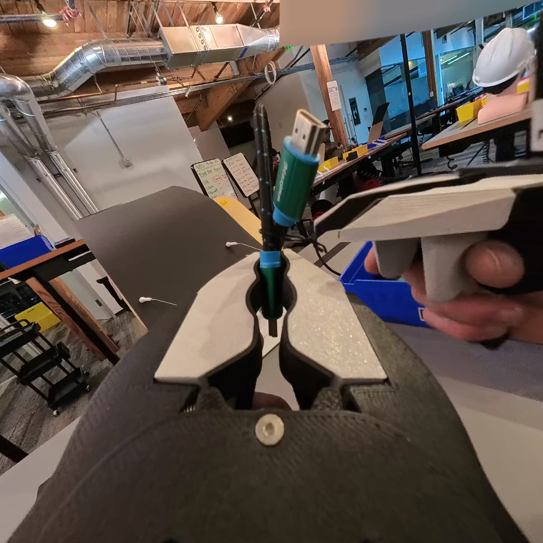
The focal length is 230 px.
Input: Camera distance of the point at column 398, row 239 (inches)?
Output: Around 5.5 in.
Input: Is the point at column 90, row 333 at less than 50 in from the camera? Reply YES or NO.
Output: NO.
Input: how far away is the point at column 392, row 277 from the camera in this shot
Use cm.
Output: Around 15.0 cm.
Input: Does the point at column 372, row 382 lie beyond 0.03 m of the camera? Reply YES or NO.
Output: YES.
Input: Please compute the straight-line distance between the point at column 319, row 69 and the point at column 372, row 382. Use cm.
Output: Around 516.1 cm.
